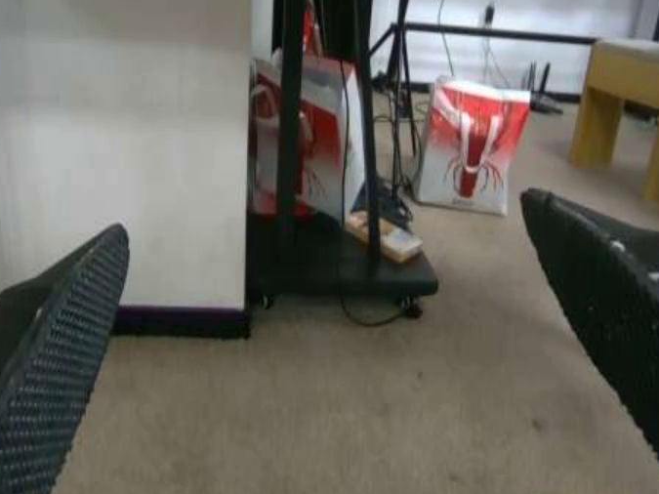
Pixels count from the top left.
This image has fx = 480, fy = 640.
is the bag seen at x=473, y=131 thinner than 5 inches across no
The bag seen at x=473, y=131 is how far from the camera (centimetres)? 143.5 centimetres
